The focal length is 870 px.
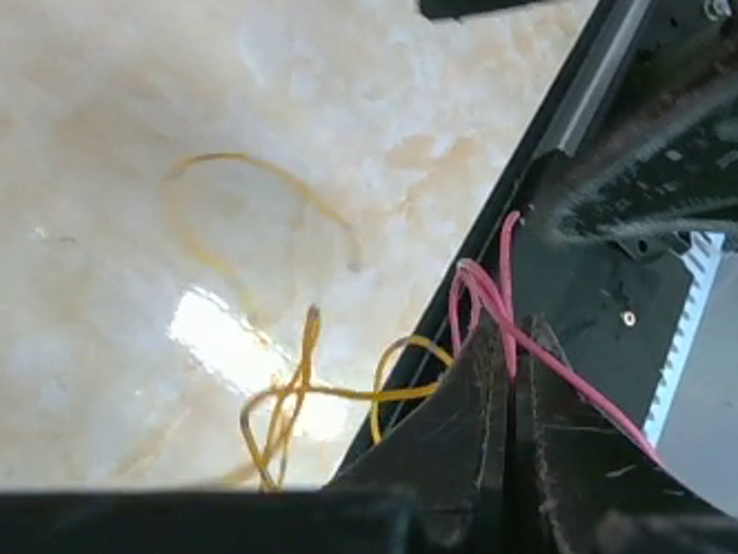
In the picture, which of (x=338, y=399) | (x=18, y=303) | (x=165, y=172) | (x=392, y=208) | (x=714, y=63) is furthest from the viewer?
(x=392, y=208)

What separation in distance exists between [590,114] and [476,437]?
1.220ft

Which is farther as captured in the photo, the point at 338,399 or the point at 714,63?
the point at 338,399

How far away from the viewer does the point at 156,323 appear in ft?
1.015

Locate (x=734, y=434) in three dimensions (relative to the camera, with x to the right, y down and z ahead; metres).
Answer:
(0.202, 0.088, 0.459)

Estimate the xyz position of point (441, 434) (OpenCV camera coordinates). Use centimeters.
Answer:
(0.8, 1.7, 9.5)

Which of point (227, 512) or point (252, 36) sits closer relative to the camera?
point (227, 512)

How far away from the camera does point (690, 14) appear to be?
1.612 ft

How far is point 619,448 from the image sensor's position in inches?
3.48

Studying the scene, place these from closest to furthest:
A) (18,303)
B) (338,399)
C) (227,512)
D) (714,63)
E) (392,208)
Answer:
(227,512)
(714,63)
(18,303)
(338,399)
(392,208)

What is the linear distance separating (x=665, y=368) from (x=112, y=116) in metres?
0.288

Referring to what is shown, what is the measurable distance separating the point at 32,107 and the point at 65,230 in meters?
0.041

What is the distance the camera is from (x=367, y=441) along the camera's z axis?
1.134ft

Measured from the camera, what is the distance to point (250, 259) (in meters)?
0.331

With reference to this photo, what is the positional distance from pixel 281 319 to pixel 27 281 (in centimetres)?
8.6

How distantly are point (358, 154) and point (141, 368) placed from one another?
122mm

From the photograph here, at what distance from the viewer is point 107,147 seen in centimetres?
30.9

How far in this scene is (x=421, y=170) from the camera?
14.94 inches

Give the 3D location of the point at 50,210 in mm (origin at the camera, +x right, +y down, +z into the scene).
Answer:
(-101, -22, 296)

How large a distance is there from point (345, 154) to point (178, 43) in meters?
0.076

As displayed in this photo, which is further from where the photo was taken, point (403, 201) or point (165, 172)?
point (403, 201)

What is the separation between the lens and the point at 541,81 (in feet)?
1.409

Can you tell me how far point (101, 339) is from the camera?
29.9 centimetres
